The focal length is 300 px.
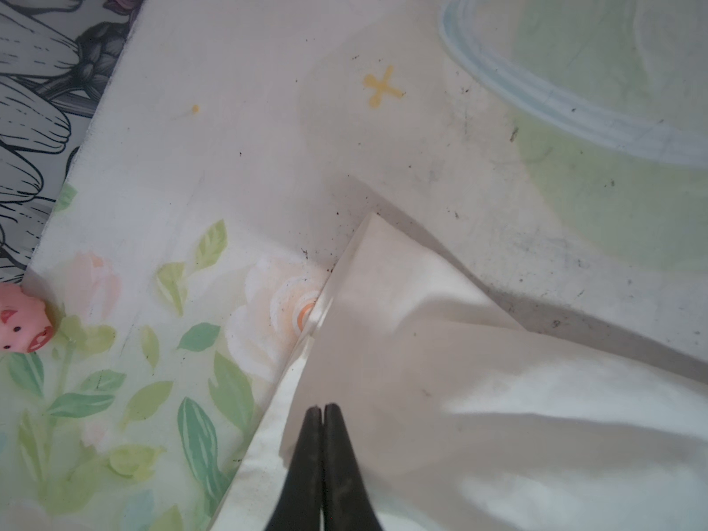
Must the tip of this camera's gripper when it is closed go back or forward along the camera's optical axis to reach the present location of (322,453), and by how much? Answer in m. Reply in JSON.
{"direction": "back", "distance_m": 0.021}

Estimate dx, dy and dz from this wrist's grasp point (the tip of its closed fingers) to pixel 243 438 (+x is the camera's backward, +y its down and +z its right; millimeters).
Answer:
(-87, 52, -59)

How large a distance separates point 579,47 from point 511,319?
14.6cm

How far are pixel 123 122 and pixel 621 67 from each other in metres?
0.291

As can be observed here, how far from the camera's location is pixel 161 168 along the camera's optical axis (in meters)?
0.172

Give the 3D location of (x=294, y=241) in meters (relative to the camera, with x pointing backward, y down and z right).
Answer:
(-0.176, -0.014, -0.037)

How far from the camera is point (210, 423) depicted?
18.1 cm

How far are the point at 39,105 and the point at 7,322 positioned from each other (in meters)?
0.132

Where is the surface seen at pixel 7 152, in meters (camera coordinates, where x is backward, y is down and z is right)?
(-0.168, -0.068, -0.224)

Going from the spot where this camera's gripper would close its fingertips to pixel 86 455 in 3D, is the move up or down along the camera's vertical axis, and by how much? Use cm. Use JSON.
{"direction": "down", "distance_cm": 6.7}

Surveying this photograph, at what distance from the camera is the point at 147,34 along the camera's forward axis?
6.60 inches

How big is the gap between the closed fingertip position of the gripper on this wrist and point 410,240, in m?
0.107

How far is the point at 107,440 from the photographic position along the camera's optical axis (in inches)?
7.07

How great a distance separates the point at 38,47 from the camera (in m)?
0.160

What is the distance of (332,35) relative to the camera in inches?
6.75

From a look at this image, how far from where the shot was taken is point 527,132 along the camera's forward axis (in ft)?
0.582

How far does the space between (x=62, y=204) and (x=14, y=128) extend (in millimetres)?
55

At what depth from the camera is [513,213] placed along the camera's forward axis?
179 millimetres

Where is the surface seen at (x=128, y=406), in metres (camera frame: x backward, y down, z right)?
(-0.179, 0.084, -0.144)

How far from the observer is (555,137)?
17.8 centimetres

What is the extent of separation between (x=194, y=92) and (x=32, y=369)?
0.198 meters

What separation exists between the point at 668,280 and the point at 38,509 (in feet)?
1.333
